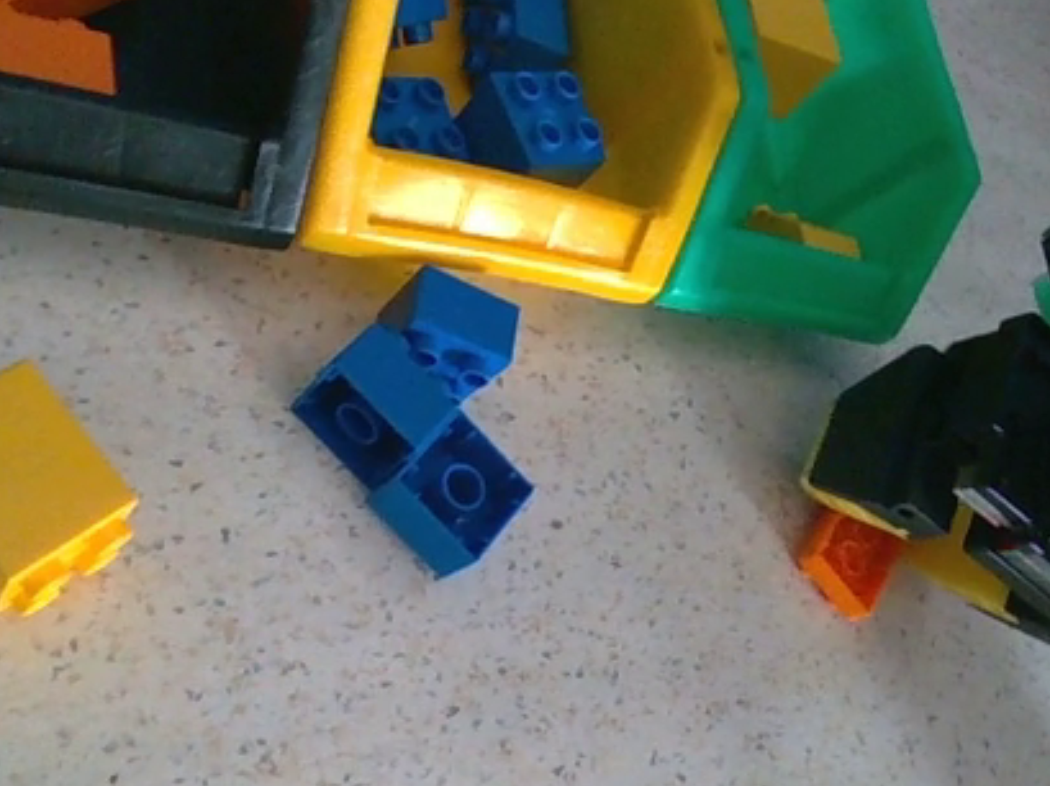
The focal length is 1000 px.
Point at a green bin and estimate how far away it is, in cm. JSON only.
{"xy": [886, 145], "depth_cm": 37.8}
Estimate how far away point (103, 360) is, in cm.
25.2
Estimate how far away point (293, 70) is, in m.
0.235
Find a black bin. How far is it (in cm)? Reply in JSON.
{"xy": [14, 132], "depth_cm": 21.7}
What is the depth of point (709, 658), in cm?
32.9
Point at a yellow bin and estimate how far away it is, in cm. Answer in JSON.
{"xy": [501, 209], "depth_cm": 27.9}
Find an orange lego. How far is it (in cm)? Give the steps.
Pixel: (851, 556)
Edges: (798, 544), (887, 585)
Apparent size = √((887 − 798)² + (585 − 544)²) = 98 px
Physical size ≈ 3.8 cm
Depth = focal length × physical size / apparent size = 1000 × 3.8 / 98 = 38.8 cm
